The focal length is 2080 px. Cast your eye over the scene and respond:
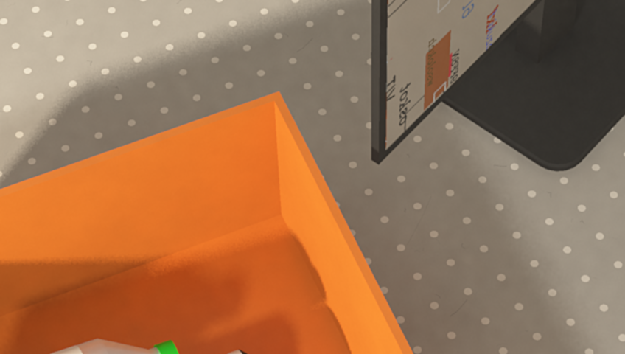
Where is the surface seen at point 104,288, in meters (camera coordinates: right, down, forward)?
(-0.176, 0.094, 1.756)

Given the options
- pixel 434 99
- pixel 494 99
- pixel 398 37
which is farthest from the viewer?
pixel 494 99

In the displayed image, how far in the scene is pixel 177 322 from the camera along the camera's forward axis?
5.695 feet

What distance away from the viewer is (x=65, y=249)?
1.70 m

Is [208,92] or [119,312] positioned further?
[208,92]

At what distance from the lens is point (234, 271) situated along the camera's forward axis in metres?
1.76

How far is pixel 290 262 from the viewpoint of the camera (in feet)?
5.79

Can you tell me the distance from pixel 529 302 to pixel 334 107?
0.857ft

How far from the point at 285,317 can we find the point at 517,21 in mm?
314

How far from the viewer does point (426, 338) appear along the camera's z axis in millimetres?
1725

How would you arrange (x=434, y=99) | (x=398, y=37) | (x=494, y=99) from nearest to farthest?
(x=398, y=37) < (x=434, y=99) < (x=494, y=99)

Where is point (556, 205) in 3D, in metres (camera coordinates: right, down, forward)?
(0.211, 0.025, 1.796)

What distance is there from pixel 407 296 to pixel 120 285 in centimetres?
24.3

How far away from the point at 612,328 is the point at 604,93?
0.770 ft

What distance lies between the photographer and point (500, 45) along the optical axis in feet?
6.17

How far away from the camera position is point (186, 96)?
1.87 metres

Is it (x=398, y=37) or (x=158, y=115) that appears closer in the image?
(x=398, y=37)

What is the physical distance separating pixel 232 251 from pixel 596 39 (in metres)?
0.39

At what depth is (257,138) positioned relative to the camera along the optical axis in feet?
5.53

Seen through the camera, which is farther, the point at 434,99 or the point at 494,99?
the point at 494,99

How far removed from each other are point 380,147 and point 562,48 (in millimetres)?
299

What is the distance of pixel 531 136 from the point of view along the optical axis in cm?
182.4

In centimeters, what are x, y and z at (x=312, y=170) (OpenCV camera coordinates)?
(0.0, -0.5, 161.6)
